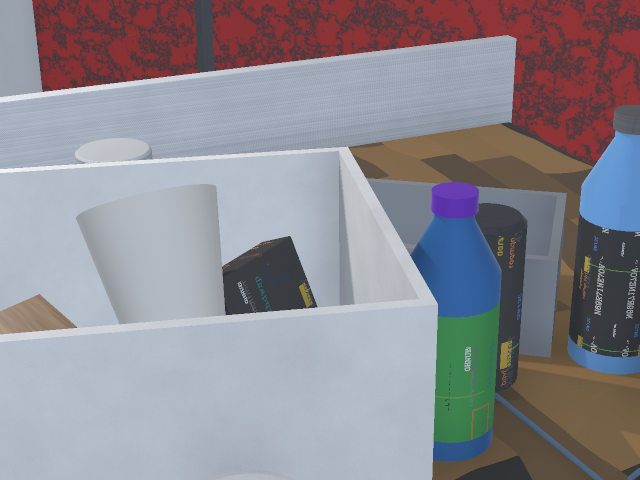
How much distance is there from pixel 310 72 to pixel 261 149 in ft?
0.347

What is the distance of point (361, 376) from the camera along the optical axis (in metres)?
0.612

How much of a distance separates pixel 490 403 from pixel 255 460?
8.07 inches

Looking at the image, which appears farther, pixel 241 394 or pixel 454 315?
pixel 454 315

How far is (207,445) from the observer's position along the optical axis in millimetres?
613

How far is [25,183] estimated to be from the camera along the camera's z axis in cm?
80.0

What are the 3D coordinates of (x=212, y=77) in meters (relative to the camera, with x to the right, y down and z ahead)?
(-0.120, -0.181, 1.268)

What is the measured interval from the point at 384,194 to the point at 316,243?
0.585ft

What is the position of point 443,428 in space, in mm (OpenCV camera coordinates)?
(82, 125, 753)

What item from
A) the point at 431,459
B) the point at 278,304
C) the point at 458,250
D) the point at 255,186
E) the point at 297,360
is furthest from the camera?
the point at 255,186

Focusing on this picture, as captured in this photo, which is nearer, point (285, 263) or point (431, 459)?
point (431, 459)

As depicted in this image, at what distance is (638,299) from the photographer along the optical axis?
0.840 m

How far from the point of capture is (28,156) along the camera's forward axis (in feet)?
3.994

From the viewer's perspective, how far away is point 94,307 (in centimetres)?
84.6

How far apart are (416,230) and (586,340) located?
21.3cm

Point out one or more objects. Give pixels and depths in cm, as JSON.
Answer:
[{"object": "cup", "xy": [158, 253], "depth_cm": 66.7}]

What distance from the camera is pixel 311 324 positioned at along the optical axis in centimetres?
59.4

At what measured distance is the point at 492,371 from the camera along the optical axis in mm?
752
